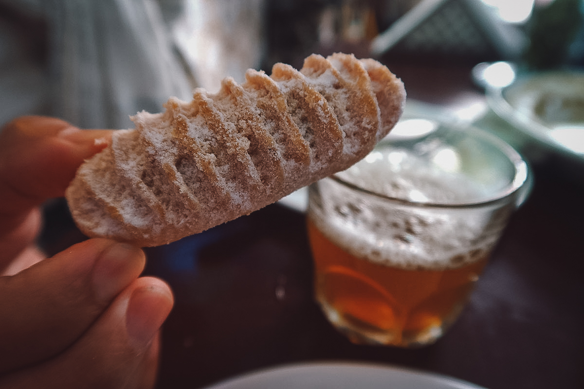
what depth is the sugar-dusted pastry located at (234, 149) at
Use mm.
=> Around 91 mm.
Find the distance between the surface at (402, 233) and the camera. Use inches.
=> Approximately 5.1 in.
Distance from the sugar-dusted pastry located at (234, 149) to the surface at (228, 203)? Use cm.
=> Straight line: 1.2 cm.
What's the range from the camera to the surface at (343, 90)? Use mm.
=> Its depth is about 99 mm.
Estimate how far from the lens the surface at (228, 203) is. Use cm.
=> About 9.2 cm.
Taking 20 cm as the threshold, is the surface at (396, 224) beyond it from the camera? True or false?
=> false
